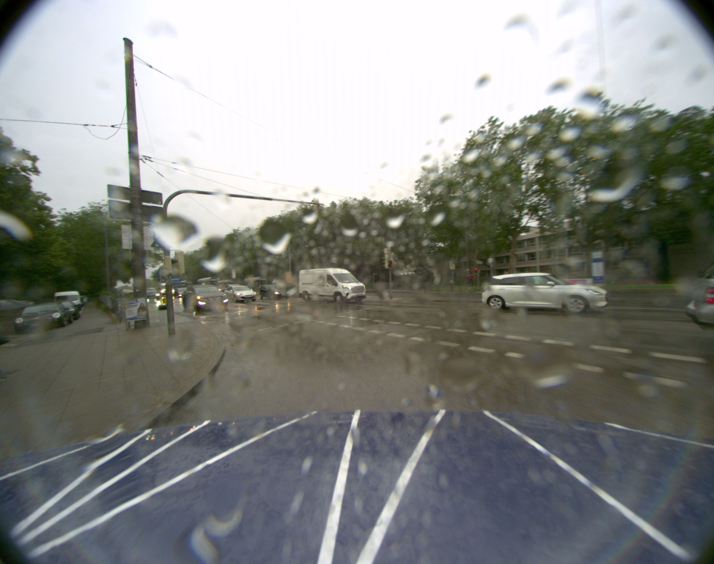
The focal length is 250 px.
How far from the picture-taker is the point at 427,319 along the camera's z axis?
9.80 meters

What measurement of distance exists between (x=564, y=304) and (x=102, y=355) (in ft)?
47.6

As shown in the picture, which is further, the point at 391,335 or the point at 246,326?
the point at 246,326

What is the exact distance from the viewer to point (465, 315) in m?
10.4

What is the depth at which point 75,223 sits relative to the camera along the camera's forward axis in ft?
156

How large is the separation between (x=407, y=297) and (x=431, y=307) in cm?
778

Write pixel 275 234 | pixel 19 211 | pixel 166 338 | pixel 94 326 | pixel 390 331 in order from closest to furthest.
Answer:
pixel 390 331
pixel 166 338
pixel 94 326
pixel 19 211
pixel 275 234

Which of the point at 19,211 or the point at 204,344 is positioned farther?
the point at 19,211

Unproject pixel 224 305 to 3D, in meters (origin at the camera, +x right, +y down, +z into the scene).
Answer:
(-8.77, 1.38, 16.45)

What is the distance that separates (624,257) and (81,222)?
309ft

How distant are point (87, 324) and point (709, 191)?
173 feet

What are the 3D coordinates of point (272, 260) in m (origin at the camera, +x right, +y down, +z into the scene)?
(-23.92, -6.82, 69.78)

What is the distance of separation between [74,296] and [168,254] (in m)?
36.6

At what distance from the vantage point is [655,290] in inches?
179

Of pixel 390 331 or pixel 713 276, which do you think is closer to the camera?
pixel 713 276

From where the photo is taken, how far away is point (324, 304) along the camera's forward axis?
56.6ft

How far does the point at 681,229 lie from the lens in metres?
29.7

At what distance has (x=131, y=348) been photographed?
7.45m

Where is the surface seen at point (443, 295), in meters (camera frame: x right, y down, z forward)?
(7.82, 0.95, 23.13)

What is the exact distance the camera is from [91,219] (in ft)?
146

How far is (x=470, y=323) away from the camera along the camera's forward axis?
10822 mm

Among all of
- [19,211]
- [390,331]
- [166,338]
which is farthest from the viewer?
[19,211]

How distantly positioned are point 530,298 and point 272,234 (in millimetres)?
71606
